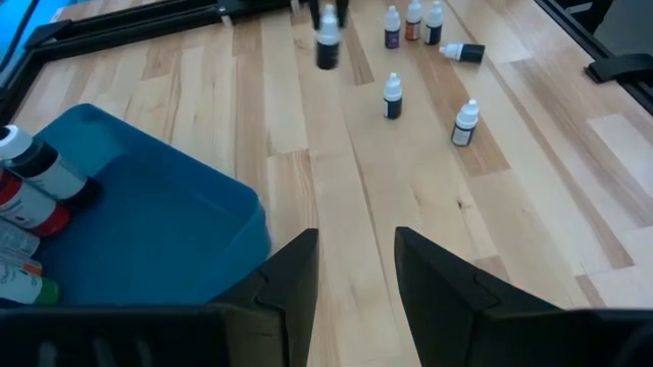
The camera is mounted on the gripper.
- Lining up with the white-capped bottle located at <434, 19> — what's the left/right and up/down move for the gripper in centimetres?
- To aim the arm at the white-capped bottle located at <434, 19>, jog it 11.2 cm right and 10.8 cm up.
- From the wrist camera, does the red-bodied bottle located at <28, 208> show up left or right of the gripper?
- The side of the gripper that the red-bodied bottle located at <28, 208> is on is the left.
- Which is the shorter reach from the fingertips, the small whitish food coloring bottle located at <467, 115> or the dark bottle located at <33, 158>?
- The jaws are nearer to one of the small whitish food coloring bottle located at <467, 115> and the dark bottle located at <33, 158>, namely the small whitish food coloring bottle.
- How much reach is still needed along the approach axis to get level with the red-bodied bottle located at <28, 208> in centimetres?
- Along the gripper's pointing direction, the red-bodied bottle located at <28, 208> lies ahead of the fingertips by 17.0 cm.
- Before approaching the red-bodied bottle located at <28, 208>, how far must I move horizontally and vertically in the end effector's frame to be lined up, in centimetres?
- Aligning the claw with the red-bodied bottle located at <28, 208> in the end effector's frame takes 27.9 cm left and 6.3 cm down.
